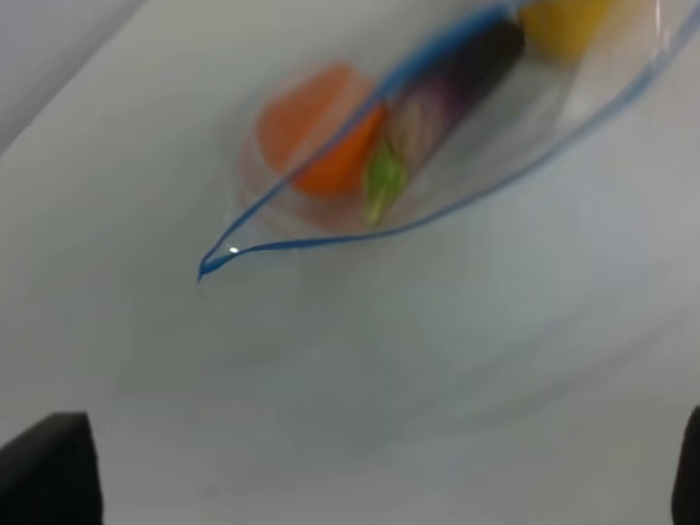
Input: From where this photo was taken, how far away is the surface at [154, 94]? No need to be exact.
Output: Around 59 centimetres.
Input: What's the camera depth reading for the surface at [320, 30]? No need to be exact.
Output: Around 56 centimetres.
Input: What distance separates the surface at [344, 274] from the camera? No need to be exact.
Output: Around 48 centimetres.
